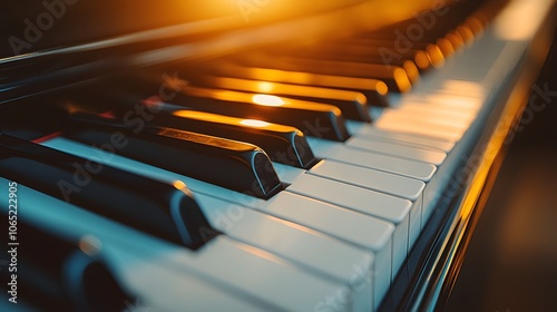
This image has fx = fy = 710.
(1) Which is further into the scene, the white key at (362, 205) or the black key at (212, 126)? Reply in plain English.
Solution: The farther one is the black key.
